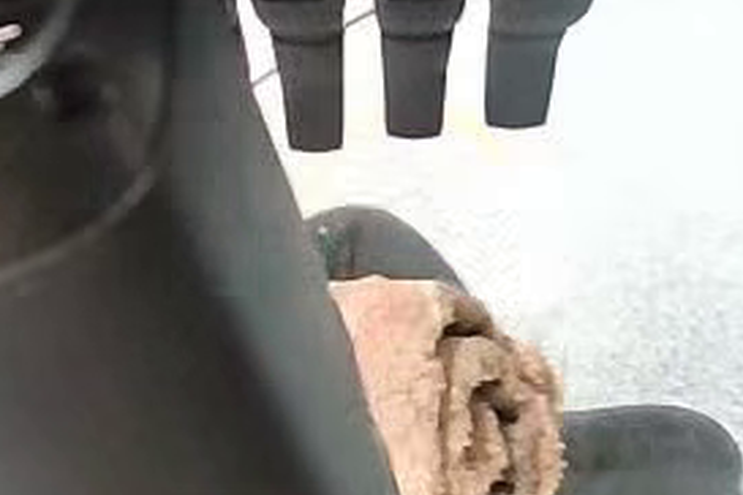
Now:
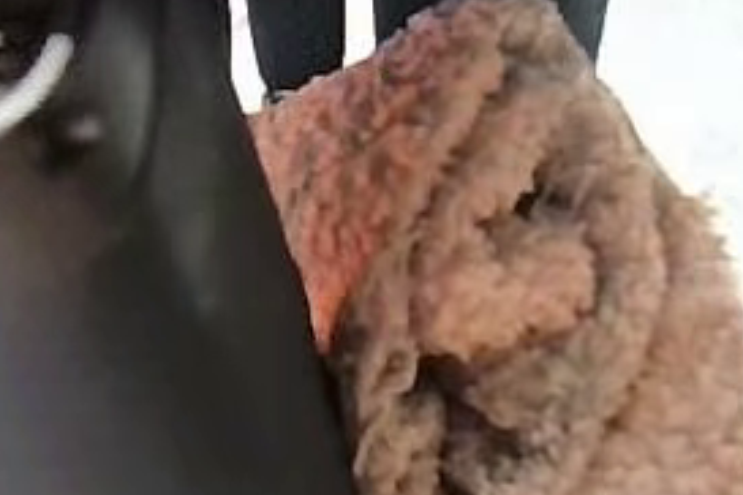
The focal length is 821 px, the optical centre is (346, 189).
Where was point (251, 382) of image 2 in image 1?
moved
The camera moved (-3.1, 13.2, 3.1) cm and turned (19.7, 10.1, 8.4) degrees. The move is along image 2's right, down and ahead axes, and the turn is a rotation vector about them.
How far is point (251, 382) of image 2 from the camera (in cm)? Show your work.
Match in image 1: it moved, so can't triangulate
Estimated depth ≈ 8.2 cm
